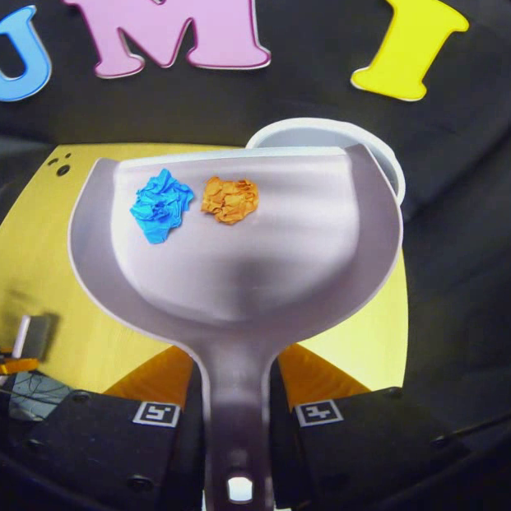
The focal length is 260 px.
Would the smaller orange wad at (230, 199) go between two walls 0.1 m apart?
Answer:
yes
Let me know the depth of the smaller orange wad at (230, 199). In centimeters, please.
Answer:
18.0 cm
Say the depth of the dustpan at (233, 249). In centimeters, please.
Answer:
17.3 cm
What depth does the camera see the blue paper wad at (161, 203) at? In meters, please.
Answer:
0.181 m
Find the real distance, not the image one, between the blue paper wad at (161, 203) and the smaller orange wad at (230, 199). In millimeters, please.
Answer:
49 mm
